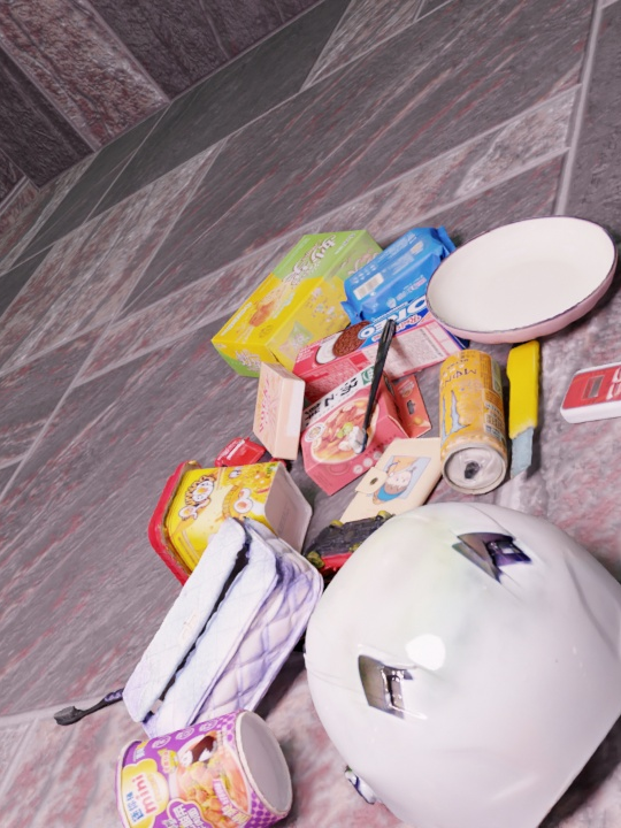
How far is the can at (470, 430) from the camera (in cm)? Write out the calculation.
Edges: (467, 349), (478, 494)
Physical size across the view: about 13.1 cm
Size in the image = sqrt((478 - 467)^2 + (494 - 349)^2) = 145 px
Focal length: about 1060 px
Depth = focal length * physical size / size in the image = 1060 * 13.1 / 145 = 95.8 cm
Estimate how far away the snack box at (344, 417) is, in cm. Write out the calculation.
Edges: (303, 466), (418, 387)
Physical size across the view: about 14.3 cm
Size in the image = sqrt((418 - 303)^2 + (466 - 387)^2) = 140 px
Depth = focal length * physical size / size in the image = 1060 * 14.3 / 140 = 108.3 cm
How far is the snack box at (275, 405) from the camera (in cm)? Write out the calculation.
Edges: (284, 367), (273, 458)
Physical size across the view: about 10.0 cm
Size in the image = sqrt((284 - 273)^2 + (458 - 367)^2) = 92 px
Depth = focal length * physical size / size in the image = 1060 * 10.0 / 92 = 115.2 cm
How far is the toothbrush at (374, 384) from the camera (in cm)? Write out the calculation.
Edges: (391, 318), (360, 447)
Physical size across the view: about 13.2 cm
Size in the image = sqrt((391 - 360)^2 + (447 - 318)^2) = 133 px
Depth = focal length * physical size / size in the image = 1060 * 13.2 / 133 = 105.2 cm
